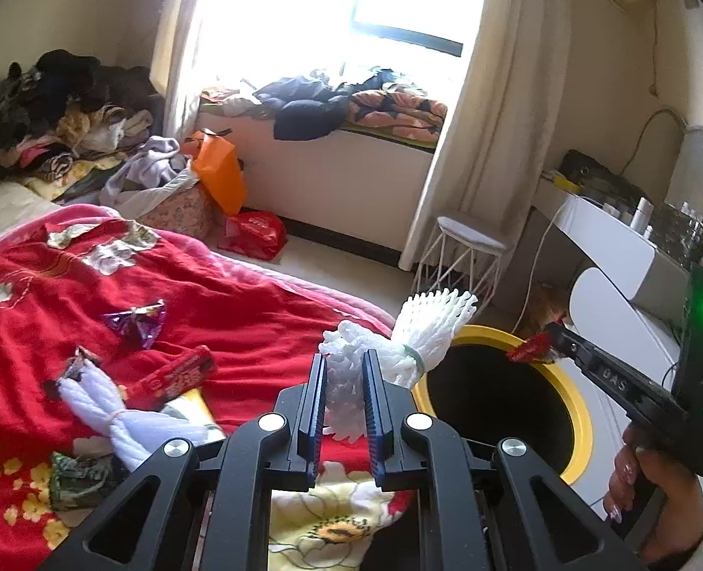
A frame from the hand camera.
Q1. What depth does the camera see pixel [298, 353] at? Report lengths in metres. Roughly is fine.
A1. roughly 0.34 metres

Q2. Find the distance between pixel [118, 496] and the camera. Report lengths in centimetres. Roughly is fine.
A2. roughly 4 centimetres

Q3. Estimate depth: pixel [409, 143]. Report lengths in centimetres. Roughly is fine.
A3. roughly 134 centimetres

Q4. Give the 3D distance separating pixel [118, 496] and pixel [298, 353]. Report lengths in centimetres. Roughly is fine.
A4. roughly 30 centimetres

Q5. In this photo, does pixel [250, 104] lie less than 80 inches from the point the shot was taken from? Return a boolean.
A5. true

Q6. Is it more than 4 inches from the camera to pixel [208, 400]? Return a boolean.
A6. true

